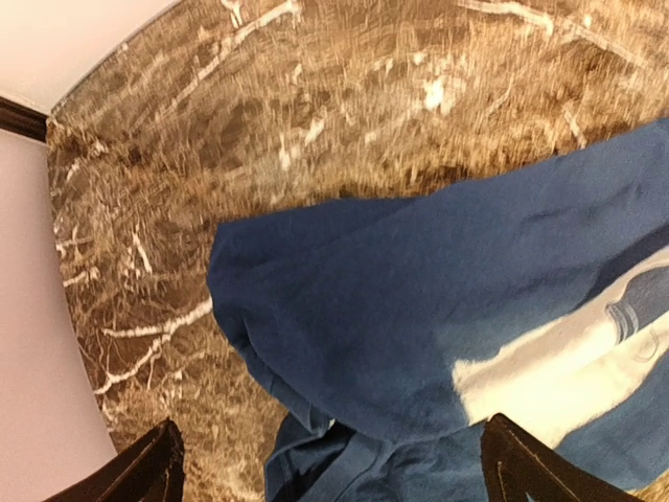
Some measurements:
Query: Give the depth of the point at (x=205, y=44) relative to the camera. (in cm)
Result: That's 28.1 centimeters.
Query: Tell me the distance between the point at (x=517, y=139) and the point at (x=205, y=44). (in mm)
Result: Looks like 277 millimeters.
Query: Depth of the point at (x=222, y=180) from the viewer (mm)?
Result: Depth: 264 millimeters.
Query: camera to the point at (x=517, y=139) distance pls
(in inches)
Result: The depth is 8.2 inches.
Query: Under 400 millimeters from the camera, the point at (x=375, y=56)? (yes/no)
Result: yes
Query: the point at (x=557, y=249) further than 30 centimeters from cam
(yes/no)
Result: no
